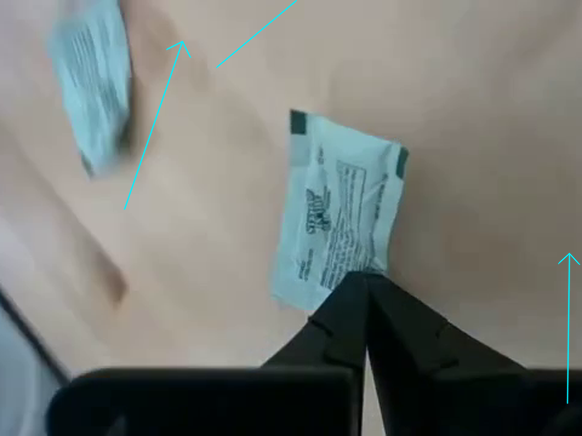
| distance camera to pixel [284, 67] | 78mm |
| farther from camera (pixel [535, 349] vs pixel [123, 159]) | Pixel [123, 159] |
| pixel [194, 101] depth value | 90mm |
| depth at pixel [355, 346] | 64mm |
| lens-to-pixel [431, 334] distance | 67mm |
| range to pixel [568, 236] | 66mm |
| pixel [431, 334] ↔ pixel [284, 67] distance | 58mm |
